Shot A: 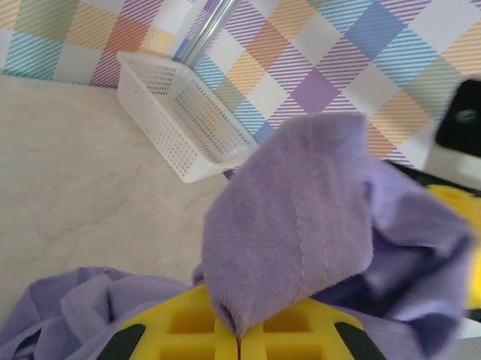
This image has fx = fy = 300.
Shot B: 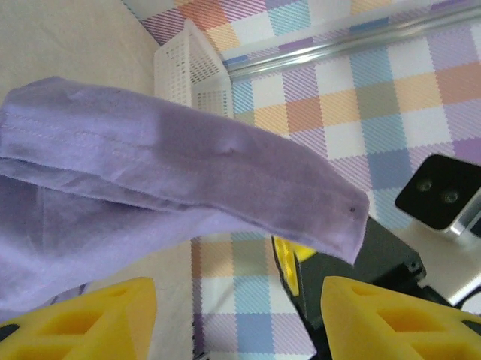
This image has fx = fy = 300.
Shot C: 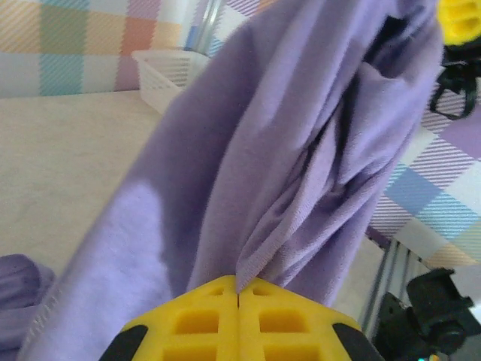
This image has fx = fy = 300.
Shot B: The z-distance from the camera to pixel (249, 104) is 0.821m.
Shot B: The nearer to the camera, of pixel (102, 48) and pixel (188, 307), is pixel (102, 48).
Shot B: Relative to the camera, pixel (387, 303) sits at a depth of 0.072m.
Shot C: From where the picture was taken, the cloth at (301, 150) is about 0.090m away.
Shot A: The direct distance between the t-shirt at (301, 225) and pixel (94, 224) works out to 0.441m.
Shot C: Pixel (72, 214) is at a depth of 0.411m.
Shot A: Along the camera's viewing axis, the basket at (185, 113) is 0.837m out.
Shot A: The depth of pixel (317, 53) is 0.687m.
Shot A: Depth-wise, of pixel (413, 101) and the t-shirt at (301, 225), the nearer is the t-shirt at (301, 225).
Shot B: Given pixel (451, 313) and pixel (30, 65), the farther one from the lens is pixel (30, 65).
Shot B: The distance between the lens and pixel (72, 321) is 0.072m.
